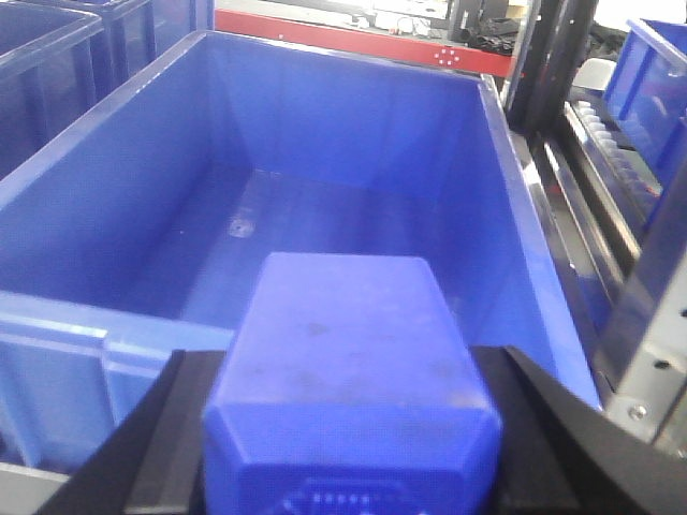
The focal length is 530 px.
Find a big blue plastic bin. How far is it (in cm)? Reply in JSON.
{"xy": [142, 27], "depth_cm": 80.9}
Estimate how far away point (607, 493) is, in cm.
6.5
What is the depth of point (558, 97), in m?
0.924
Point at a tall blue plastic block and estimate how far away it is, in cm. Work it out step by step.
Location: (349, 405)
Edges: (215, 384), (482, 384)
Span in the image = 482 - 215 = 267 px
Actual span ≈ 3.7 cm
Depth = focal length · actual span / span in the image = 530 · 3.7 / 267 = 7.3 cm
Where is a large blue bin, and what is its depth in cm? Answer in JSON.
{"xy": [244, 149], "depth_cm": 69.4}
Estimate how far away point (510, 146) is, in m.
0.503
